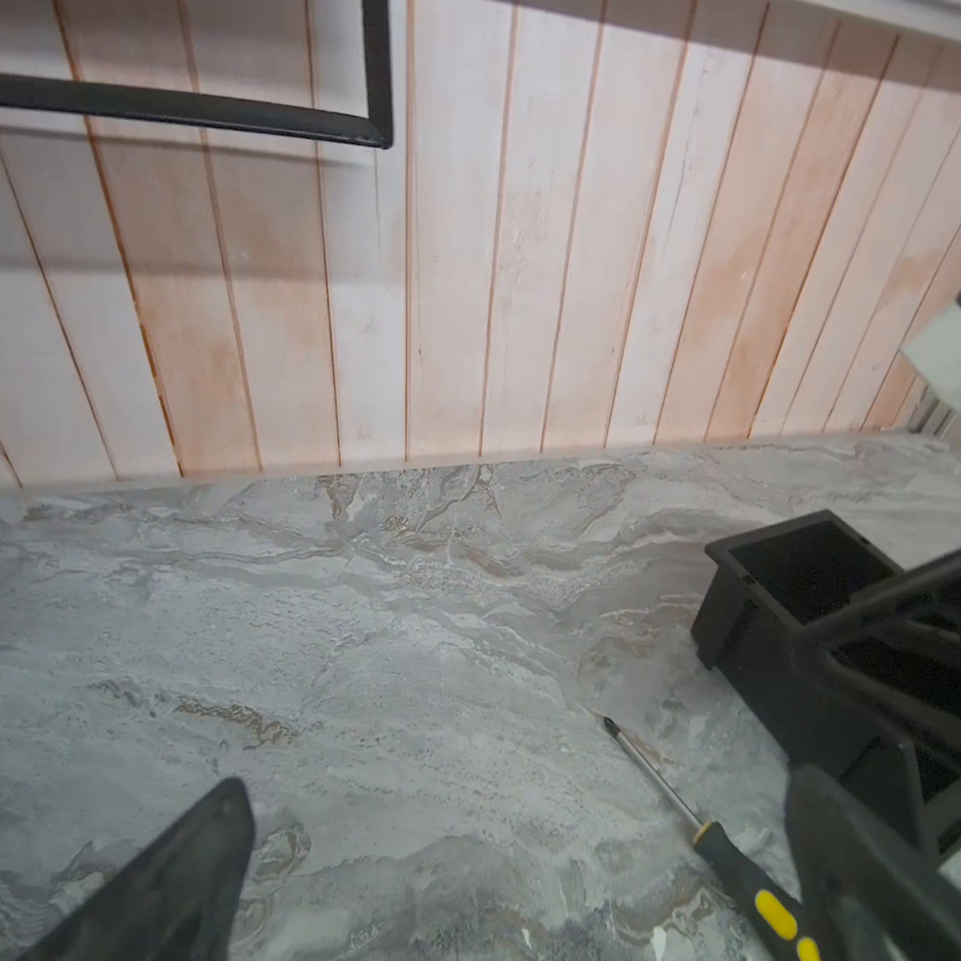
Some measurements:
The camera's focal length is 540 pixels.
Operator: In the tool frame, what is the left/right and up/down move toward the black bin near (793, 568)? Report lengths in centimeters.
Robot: Right by 18.9 cm, down by 12.8 cm.
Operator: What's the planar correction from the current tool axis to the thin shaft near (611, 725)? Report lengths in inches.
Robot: Right by 2.1 in, down by 6.9 in.
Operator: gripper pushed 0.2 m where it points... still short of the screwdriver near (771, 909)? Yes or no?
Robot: No.
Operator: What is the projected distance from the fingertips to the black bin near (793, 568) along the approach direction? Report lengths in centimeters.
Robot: 24.9 cm.
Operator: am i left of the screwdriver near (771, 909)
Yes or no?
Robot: Yes.
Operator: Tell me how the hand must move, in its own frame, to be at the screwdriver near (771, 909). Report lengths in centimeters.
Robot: Right by 11.3 cm, down by 18.1 cm, forward by 7.5 cm.
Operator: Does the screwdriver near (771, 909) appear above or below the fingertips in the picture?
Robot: Below.
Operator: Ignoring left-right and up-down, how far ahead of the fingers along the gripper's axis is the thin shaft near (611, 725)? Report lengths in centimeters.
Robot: 16.5 cm.
